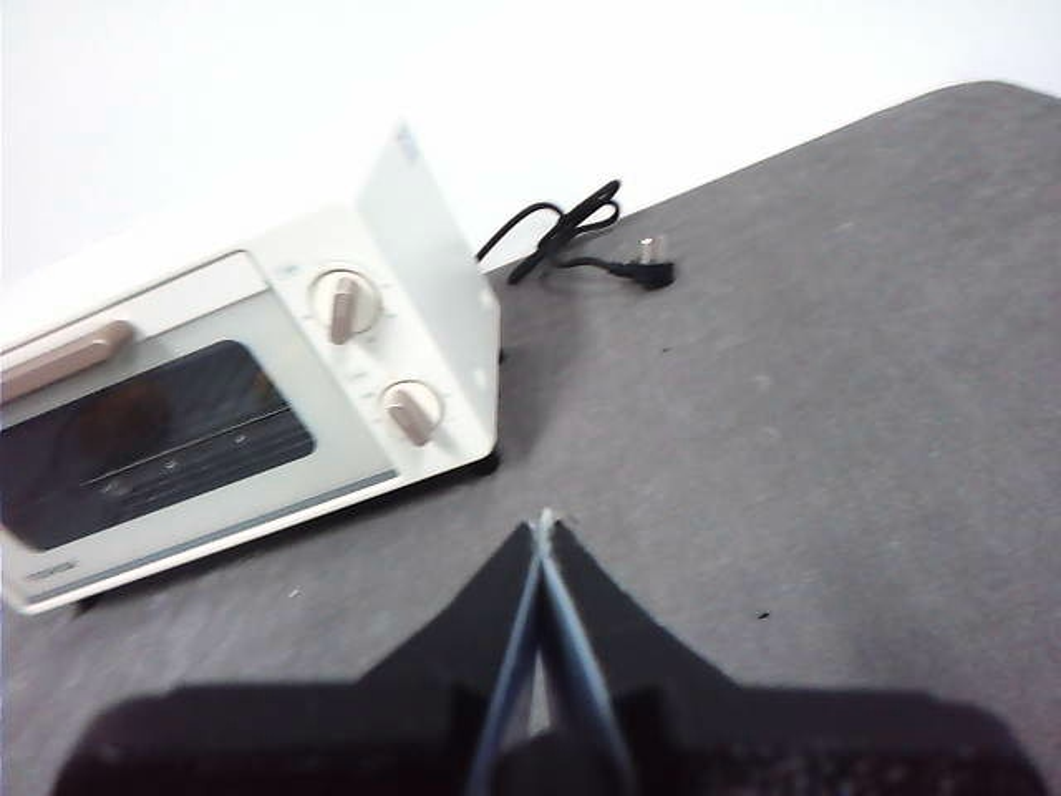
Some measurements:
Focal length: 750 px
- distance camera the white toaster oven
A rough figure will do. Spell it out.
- Four hundred thirty-five millimetres
